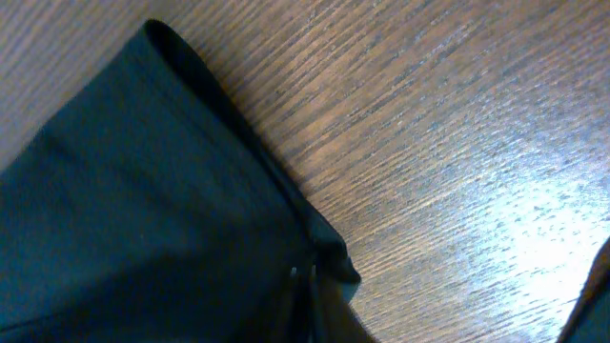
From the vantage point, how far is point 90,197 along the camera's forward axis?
0.406 feet

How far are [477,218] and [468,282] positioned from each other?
2.4 centimetres

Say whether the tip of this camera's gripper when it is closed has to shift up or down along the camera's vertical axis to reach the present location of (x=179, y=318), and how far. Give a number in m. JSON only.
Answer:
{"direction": "down", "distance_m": 0.030}

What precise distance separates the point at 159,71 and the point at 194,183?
0.132 ft

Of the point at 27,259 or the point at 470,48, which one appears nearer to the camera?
the point at 470,48

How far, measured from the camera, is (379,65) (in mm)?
92

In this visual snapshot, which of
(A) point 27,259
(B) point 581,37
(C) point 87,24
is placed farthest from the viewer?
(A) point 27,259

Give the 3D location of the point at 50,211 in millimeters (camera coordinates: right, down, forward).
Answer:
(-107, 17, 130)

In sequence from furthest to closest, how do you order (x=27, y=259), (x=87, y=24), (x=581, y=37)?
(x=27, y=259) → (x=87, y=24) → (x=581, y=37)

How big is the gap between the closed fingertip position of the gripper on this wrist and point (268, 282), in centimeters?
2.8

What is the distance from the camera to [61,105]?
11.7cm

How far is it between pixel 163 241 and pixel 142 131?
0.143ft

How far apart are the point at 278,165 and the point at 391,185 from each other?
0.125 ft

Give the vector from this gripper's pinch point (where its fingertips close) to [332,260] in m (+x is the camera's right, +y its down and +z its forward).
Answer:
(0.011, -0.003, 0.015)

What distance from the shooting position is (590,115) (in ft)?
0.280

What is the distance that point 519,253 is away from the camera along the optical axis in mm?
99

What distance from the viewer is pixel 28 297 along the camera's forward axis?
14.7 cm

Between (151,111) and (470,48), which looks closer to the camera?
(470,48)

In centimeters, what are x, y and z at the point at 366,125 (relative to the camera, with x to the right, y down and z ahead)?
(2.0, -1.4, 9.8)

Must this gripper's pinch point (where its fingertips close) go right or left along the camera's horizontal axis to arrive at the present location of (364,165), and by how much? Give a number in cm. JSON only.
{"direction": "right", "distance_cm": 2.1}

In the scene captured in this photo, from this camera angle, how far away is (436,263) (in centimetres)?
10.5

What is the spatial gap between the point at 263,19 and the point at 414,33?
0.148 ft

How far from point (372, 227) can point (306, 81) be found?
5.3 cm

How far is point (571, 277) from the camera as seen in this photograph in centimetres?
9.8

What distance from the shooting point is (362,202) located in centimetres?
10.4

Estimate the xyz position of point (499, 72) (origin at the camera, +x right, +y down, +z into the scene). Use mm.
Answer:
(56, -28, 87)
